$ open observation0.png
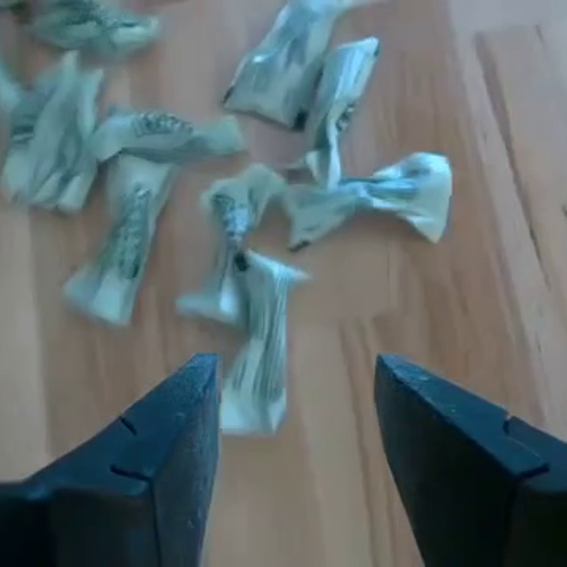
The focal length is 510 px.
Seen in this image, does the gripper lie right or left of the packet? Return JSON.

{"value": "left"}

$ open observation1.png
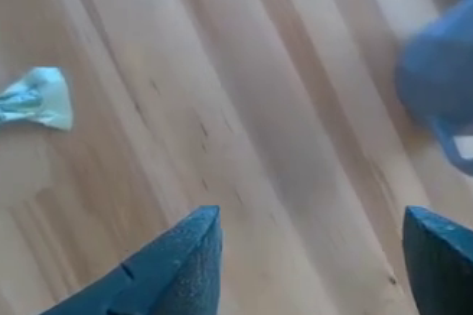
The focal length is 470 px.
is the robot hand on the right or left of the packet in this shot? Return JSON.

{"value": "right"}

